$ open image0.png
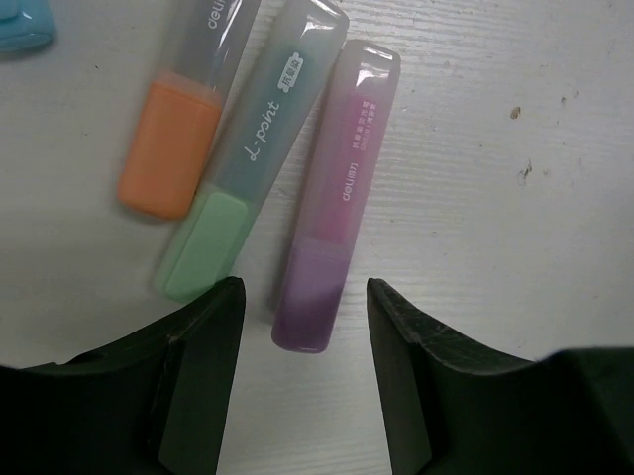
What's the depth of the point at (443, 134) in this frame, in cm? roughly 16.2 centimeters
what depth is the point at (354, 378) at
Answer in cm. roughly 18.2 centimeters
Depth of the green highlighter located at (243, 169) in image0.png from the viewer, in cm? roughly 13.5 centimeters
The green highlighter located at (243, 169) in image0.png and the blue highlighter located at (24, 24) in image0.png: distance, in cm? roughly 7.3 centimeters
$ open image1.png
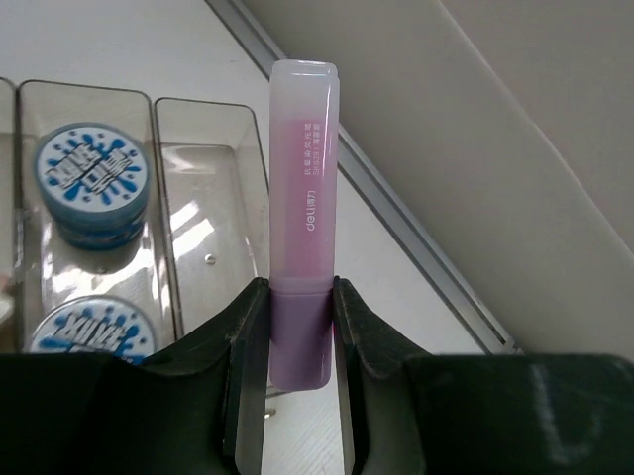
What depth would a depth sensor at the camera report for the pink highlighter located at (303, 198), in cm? roughly 12.6 centimeters
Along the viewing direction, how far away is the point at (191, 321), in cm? roughly 29.6 centimeters
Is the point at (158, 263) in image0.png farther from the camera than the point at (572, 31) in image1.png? no
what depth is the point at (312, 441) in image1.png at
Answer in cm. roughly 30.8 centimeters
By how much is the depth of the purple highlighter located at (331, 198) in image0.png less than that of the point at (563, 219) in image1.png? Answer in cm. 21.4 centimeters
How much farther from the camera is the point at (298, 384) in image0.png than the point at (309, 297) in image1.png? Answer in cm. 4.3 centimeters
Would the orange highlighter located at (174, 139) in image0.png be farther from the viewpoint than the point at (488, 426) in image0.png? yes
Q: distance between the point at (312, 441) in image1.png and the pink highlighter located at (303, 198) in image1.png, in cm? roughly 25.2 centimeters
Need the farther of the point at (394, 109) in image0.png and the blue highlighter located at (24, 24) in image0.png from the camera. the point at (394, 109) in image0.png
